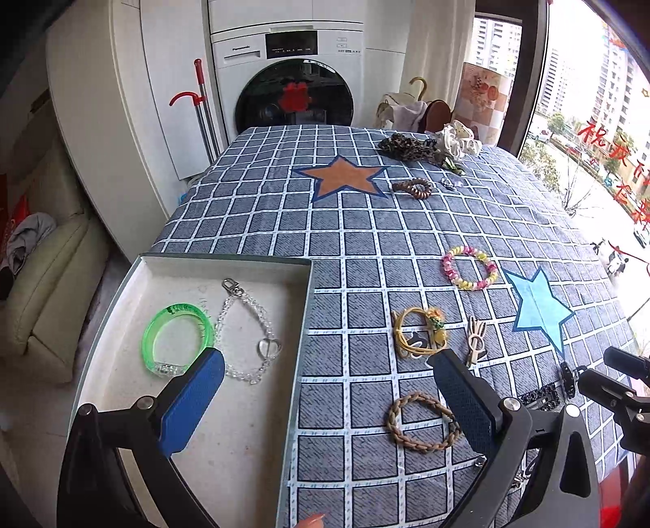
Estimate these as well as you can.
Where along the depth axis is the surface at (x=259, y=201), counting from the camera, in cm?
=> 33.9
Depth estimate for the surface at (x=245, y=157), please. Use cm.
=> 44.0
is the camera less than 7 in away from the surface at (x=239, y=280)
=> no
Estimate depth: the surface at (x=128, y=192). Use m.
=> 0.605
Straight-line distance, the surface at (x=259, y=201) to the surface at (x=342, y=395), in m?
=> 0.279
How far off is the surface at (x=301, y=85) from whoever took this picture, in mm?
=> 762
